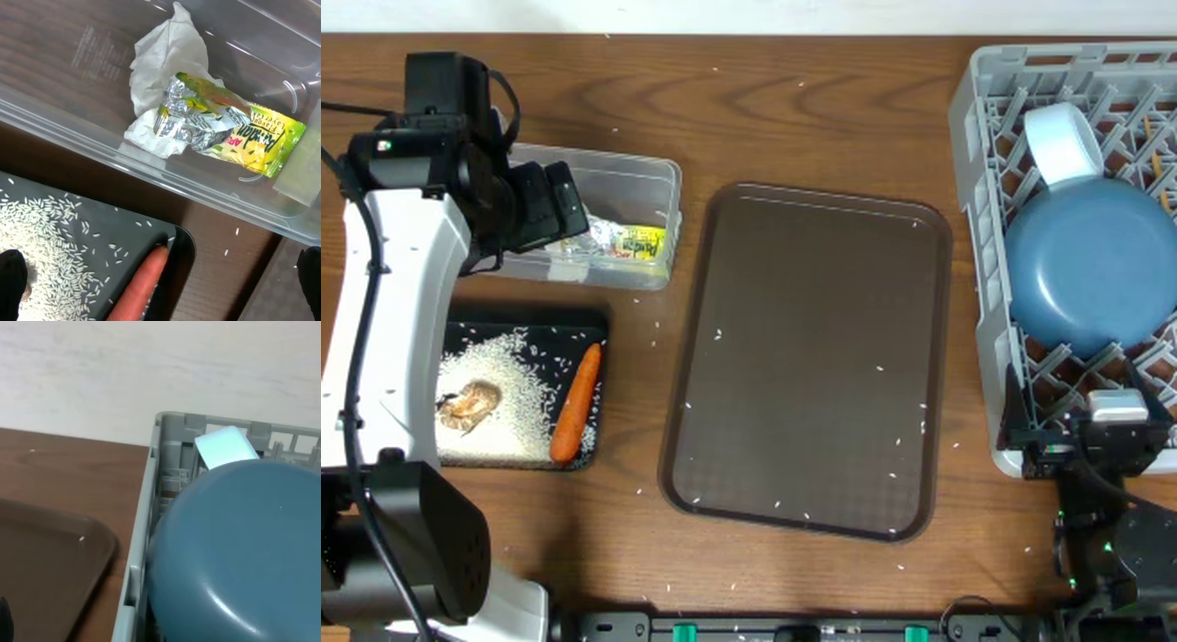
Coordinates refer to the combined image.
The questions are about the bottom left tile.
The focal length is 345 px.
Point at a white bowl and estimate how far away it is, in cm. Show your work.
Pixel: (224, 446)
Edges: (201, 456), (248, 441)
Size in the image = sqrt((248 - 201)^2 + (456 - 441)^2) = 49 px
True size ≈ 5.0 cm
Distance = focal length * true size / size in the image = 345 * 5.0 / 49 = 35.2 cm
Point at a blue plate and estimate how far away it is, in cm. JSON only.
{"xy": [279, 575], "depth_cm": 20.8}
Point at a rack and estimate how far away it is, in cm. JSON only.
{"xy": [171, 426], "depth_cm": 48.3}
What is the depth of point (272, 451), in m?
0.503
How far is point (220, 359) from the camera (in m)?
0.539
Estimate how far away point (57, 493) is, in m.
0.448
